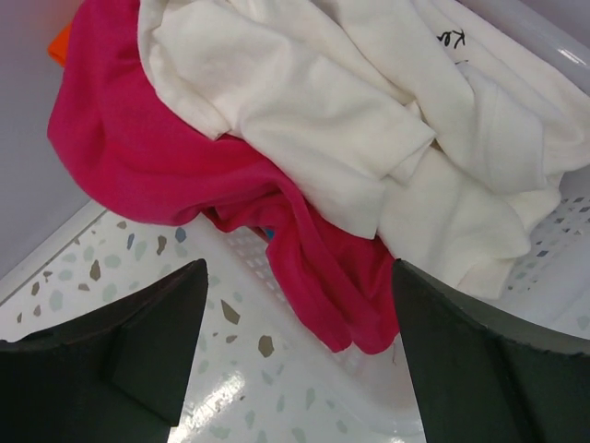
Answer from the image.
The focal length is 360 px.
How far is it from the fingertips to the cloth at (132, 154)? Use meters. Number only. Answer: 0.150
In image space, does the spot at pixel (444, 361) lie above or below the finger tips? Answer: below
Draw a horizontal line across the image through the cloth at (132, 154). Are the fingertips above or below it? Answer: below
